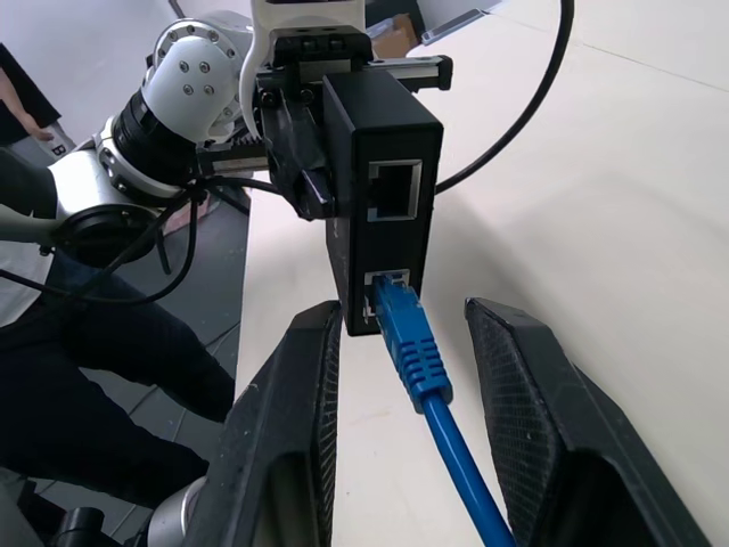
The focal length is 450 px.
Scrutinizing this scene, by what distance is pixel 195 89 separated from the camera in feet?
0.80

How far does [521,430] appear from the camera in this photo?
0.224 feet

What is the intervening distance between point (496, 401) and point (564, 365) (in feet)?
0.06

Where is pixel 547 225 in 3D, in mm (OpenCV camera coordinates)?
(119, -30, 284)

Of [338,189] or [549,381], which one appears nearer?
[549,381]

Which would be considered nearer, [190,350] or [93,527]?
[93,527]

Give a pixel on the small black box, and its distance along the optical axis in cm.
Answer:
(381, 206), 10.8 cm

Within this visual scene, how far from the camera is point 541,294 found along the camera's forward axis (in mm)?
250

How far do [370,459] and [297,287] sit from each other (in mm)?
154

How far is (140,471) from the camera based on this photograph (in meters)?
0.80

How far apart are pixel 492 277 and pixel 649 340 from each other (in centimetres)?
9.0

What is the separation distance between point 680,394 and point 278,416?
19.2cm

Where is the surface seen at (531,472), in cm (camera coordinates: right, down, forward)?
(2.5, 2.9, 6.5)

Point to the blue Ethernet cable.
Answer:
(426, 376)

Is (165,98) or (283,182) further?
(165,98)

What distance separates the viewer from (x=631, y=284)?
0.23 metres

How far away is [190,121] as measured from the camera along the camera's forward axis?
0.841 ft

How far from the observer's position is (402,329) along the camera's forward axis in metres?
0.10

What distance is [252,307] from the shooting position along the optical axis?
34.7 centimetres
